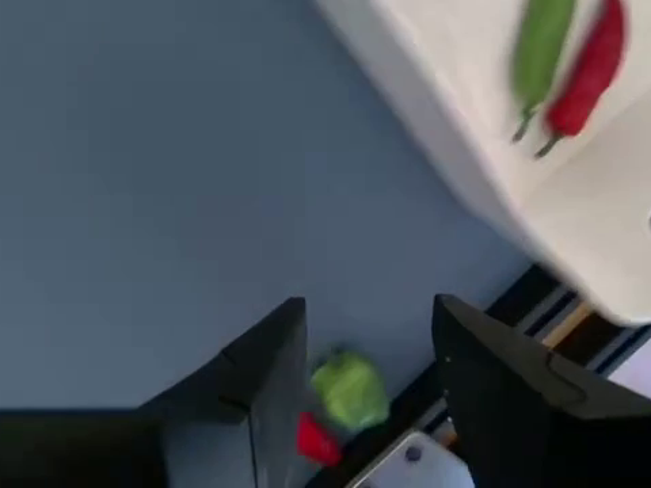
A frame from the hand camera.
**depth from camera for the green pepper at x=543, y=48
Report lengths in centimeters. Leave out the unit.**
16.7

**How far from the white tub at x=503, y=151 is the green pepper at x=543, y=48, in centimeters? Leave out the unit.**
4.2

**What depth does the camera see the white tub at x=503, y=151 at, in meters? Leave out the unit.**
0.189

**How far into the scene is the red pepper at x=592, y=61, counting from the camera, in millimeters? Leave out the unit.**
174

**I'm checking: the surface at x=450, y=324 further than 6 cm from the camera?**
yep

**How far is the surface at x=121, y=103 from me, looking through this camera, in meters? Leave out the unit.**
0.152

